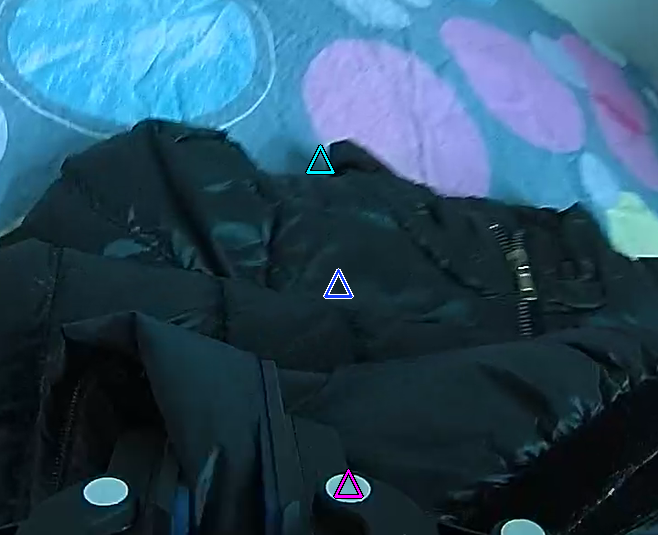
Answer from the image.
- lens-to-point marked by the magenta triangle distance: 8.1 cm
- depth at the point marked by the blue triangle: 20.7 cm
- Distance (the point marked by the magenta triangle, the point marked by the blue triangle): 12.9 cm
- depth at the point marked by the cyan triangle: 28.9 cm
